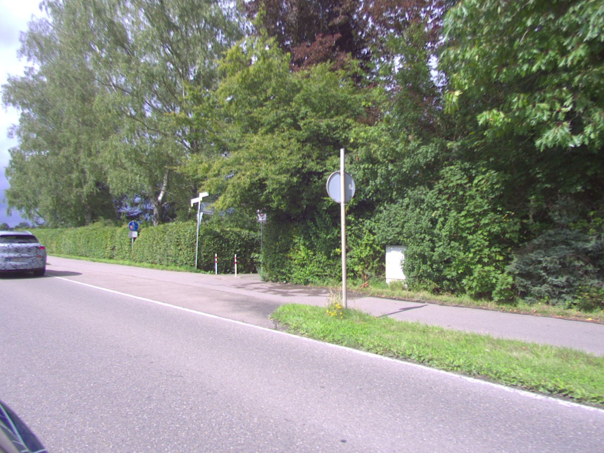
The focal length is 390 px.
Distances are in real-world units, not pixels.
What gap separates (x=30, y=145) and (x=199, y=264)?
80.3 ft

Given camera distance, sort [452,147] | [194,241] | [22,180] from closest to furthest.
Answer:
[452,147]
[194,241]
[22,180]

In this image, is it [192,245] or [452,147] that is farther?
[192,245]

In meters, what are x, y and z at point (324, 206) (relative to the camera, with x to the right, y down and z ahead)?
(0.72, -0.60, 11.97)

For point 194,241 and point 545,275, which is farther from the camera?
point 194,241

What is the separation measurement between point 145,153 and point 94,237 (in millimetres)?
10921

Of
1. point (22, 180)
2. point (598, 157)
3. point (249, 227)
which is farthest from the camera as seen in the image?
point (22, 180)

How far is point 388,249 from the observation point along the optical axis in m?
12.3

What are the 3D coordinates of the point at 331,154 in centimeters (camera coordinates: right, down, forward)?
(96, -221, 1208)

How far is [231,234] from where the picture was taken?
2047 cm

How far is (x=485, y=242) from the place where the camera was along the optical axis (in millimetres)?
9614

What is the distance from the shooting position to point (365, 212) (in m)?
12.2

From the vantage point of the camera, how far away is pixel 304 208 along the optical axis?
11785 millimetres

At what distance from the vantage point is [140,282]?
13.4m

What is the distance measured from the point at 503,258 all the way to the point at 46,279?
46.4 feet

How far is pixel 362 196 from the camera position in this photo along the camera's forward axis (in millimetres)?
11590

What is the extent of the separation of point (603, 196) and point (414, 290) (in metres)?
4.89

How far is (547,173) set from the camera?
338 inches

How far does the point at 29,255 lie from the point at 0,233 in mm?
1346

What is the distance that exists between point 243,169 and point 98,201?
100 ft

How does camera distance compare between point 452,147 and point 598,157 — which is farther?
point 452,147

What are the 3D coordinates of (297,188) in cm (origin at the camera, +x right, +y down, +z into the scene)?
(-15, -118, 1228)

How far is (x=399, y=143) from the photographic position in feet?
33.4
